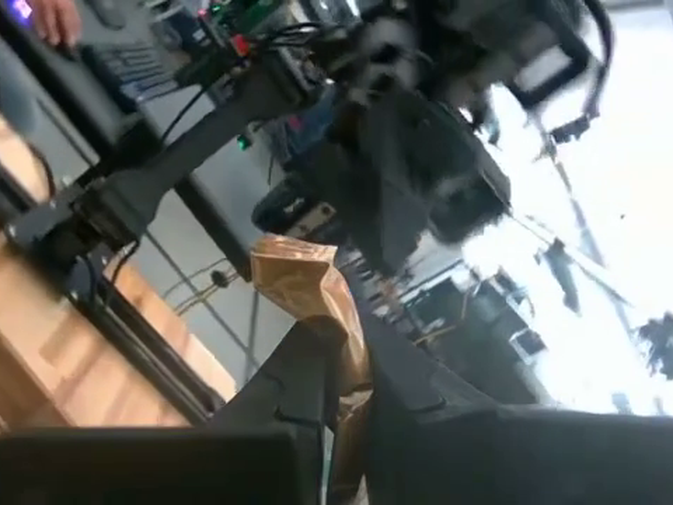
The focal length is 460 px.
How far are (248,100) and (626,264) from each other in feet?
15.752

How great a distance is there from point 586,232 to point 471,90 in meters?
5.009

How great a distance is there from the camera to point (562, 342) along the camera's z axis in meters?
4.766

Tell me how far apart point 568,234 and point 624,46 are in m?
1.977

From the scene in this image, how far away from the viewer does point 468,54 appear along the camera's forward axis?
21.8cm

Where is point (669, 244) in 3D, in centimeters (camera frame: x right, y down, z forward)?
(262.8, -6.0, 386.9)

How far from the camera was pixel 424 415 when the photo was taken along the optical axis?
0.062 metres

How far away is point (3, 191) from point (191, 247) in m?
2.593

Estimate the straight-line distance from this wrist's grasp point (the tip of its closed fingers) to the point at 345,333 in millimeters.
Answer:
20

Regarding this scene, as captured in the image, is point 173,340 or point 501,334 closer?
point 173,340

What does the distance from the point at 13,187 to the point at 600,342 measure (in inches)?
203.55

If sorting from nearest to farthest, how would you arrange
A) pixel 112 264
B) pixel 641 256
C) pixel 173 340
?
pixel 112 264, pixel 173 340, pixel 641 256

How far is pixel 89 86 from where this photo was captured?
81.8cm

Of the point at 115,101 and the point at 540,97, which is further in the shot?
the point at 115,101

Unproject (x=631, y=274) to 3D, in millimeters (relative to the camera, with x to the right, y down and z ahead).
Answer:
(2674, 200, 4409)

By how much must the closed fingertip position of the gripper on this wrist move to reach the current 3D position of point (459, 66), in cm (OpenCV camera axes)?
(5.8, -10.7, 11.2)

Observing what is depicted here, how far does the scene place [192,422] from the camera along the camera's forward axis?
0.674 metres

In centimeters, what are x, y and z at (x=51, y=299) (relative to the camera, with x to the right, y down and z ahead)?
(-36.2, 6.0, 53.9)

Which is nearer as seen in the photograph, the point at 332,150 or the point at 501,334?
the point at 332,150

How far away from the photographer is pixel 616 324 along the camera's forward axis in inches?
182.03

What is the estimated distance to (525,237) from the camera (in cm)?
487.4

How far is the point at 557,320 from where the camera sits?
15.692ft

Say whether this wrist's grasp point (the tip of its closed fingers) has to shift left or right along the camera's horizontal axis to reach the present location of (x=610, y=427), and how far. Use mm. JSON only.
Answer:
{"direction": "right", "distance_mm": 22}

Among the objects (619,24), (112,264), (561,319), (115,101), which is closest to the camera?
(112,264)

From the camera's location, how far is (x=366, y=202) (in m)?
0.205

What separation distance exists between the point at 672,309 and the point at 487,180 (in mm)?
4824

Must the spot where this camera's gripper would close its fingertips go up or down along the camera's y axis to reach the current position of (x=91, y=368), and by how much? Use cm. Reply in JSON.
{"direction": "down", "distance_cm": 12.8}
